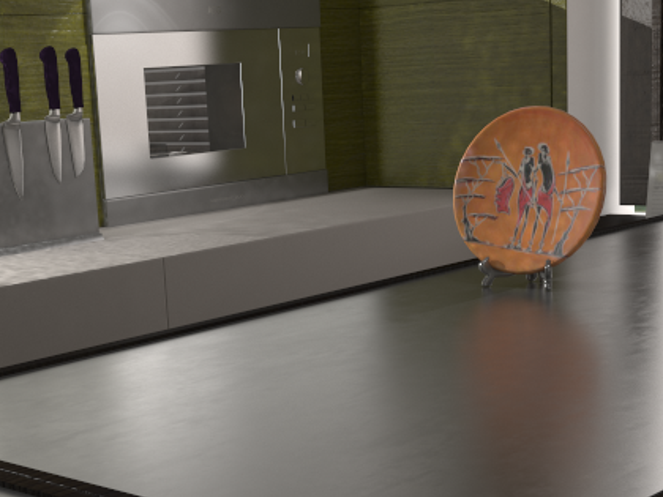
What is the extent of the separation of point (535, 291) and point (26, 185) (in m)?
1.22

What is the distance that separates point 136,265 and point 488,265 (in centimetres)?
85

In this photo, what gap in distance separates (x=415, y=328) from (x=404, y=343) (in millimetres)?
68

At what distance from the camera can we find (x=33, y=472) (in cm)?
89

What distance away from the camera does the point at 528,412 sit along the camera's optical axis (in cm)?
100

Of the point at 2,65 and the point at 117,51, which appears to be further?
the point at 117,51

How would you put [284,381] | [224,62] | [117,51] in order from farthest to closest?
[224,62]
[117,51]
[284,381]

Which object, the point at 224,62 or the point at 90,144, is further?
the point at 224,62

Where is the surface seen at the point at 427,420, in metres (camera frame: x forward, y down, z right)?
(0.99, 0.12, 0.07)

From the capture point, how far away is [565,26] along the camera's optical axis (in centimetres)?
299

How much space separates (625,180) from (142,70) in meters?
1.08

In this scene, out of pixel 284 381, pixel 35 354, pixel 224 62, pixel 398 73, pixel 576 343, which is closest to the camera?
pixel 284 381

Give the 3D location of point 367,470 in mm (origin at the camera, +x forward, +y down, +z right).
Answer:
(876, 140, 23)

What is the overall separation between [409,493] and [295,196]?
238 cm

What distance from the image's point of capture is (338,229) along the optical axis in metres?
2.63

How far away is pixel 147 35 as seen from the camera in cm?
284

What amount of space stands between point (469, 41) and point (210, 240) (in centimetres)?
95

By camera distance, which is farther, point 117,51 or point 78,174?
point 117,51

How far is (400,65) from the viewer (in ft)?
10.8

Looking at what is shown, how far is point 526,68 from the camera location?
3.07 meters

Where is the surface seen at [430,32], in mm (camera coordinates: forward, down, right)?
(3221, -481, 219)

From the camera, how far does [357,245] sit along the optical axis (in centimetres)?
267

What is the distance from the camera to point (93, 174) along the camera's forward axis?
102 inches
